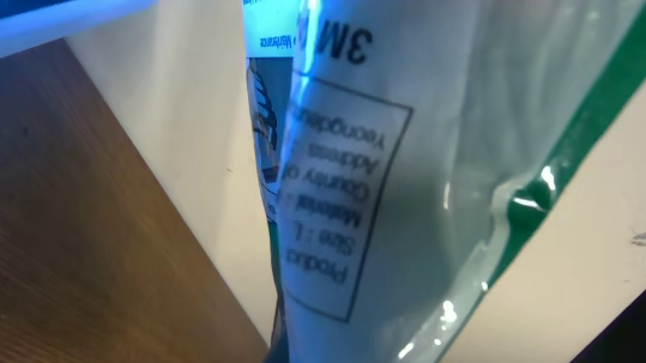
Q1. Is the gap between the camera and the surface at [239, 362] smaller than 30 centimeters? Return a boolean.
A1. false

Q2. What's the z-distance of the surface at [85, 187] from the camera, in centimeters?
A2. 21.2

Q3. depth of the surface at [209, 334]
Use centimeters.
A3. 35.8

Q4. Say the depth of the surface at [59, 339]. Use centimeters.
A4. 19.2

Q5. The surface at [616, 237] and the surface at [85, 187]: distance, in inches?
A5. 13.8

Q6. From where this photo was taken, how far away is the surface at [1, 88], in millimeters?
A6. 166

